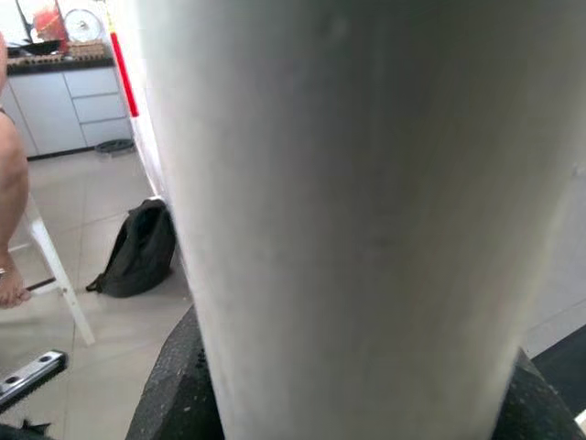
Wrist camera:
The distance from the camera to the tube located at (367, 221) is 5 cm.
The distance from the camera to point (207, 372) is 7 cm.
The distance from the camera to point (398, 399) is 6 cm.
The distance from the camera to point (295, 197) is 5 cm.
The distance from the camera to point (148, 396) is 6 cm.
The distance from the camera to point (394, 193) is 5 cm.
